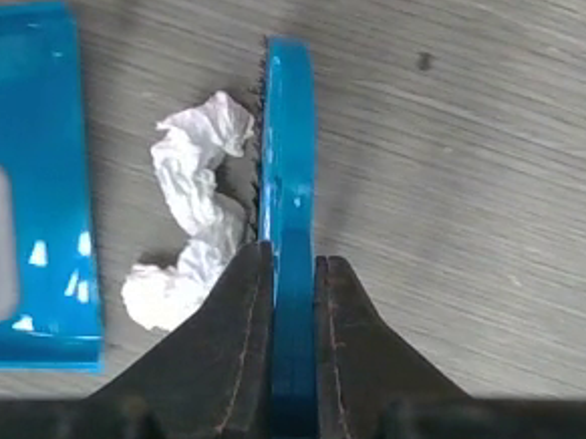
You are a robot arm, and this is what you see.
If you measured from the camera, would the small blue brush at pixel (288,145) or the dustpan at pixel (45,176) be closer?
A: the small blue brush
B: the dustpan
A
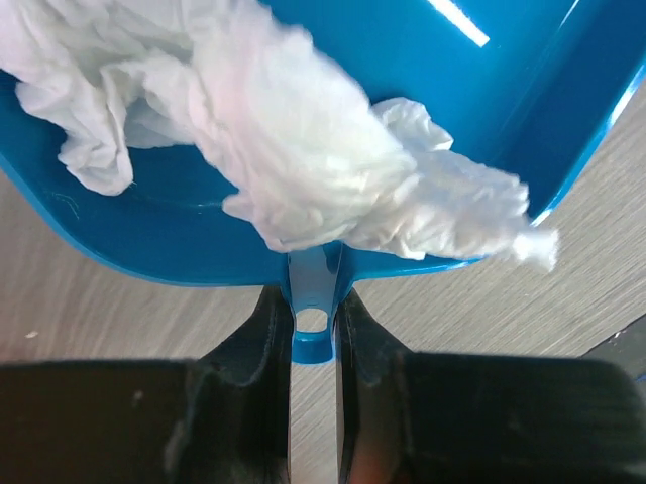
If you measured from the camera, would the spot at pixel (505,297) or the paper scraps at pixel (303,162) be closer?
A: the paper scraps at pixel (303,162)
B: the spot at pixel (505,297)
A
